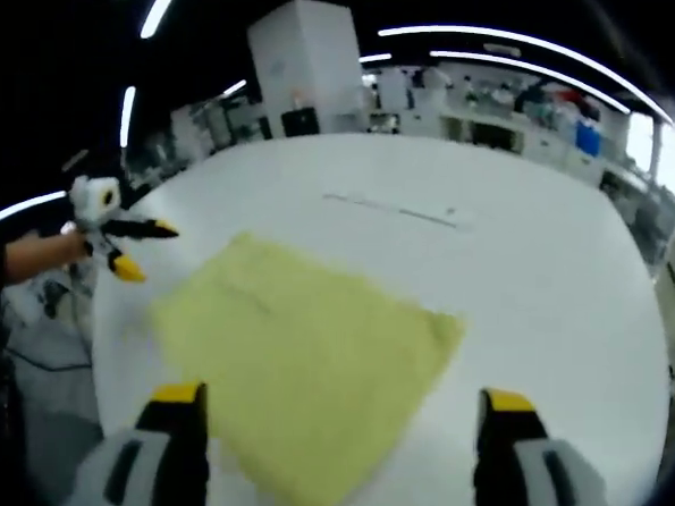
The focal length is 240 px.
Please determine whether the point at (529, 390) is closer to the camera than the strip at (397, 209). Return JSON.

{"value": true}

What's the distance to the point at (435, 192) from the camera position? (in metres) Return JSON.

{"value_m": 0.433}

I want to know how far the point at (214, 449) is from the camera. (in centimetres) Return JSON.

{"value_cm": 13.3}

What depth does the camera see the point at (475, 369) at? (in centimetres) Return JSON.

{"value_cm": 16.4}

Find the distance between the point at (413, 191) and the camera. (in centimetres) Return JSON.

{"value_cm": 44.5}

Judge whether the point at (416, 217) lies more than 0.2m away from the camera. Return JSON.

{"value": true}

